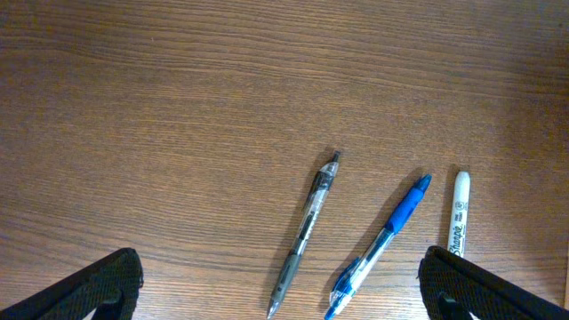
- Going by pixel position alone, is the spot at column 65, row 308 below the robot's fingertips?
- yes
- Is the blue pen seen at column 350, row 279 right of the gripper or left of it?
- right
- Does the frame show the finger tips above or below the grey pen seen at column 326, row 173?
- below
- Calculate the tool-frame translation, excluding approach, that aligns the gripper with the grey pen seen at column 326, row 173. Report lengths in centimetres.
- 3.4 centimetres right, 4.0 centimetres down
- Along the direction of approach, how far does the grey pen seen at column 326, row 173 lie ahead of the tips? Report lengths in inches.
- approximately 5.3 inches
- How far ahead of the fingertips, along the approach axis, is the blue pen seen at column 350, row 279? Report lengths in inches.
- approximately 3.7 inches
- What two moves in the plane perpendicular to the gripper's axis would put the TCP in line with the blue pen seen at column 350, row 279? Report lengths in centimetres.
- 5.3 centimetres right, 11.5 centimetres down
